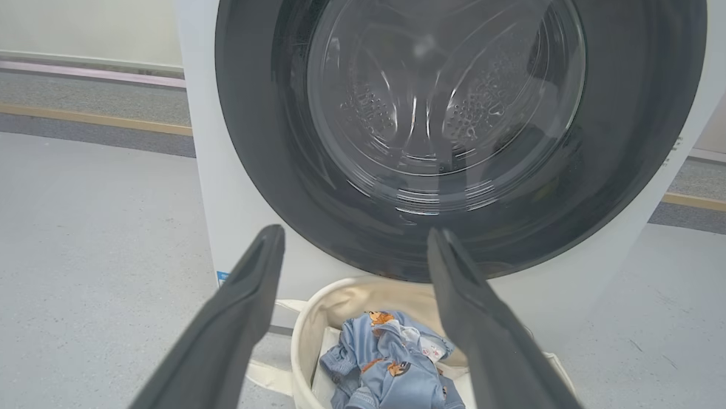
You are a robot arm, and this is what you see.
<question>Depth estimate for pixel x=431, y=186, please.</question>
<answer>48.7 centimetres</answer>
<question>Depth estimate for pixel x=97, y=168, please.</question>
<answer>112.4 centimetres</answer>
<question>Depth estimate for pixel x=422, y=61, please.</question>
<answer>41.6 centimetres</answer>
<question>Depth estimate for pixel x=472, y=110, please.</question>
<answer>44.0 centimetres</answer>
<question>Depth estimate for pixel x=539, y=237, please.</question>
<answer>44.4 centimetres</answer>
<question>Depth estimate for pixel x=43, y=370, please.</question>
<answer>59.8 centimetres</answer>
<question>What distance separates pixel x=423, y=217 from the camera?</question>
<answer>48.4 centimetres</answer>
